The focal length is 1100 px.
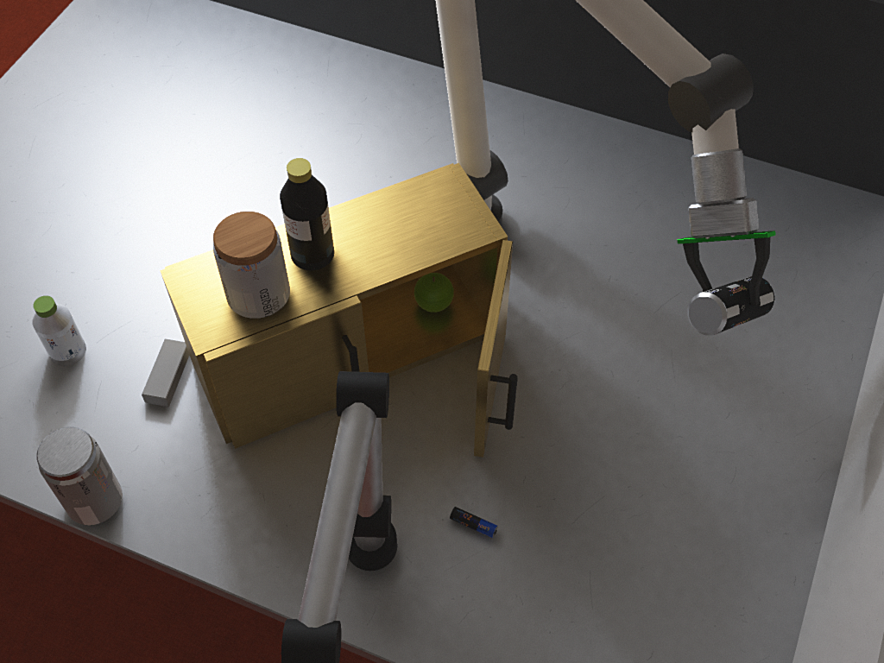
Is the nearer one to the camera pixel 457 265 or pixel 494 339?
pixel 494 339

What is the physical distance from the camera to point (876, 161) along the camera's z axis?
1806mm

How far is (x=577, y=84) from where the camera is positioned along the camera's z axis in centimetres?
193.5

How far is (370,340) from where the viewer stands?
167.7 centimetres

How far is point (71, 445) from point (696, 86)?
2.956ft

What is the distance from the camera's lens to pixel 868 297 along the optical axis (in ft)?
5.702

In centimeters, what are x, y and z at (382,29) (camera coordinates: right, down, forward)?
(-10.8, -55.3, 202.1)

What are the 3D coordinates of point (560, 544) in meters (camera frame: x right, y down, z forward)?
(0.162, 0.290, 1.505)

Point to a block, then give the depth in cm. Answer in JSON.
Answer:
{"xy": [166, 373], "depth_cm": 163.3}

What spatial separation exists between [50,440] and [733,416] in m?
0.953

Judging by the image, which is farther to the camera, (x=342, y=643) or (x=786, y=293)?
(x=786, y=293)

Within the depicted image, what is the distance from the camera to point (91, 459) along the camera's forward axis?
4.656ft

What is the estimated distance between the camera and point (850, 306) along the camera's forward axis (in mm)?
1728

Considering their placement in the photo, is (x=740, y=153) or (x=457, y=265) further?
(x=457, y=265)

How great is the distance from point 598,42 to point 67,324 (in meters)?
0.964

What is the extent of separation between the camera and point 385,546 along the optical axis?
57.76 inches

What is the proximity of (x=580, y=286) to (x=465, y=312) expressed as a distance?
194 mm

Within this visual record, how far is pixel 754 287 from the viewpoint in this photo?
4.416 ft
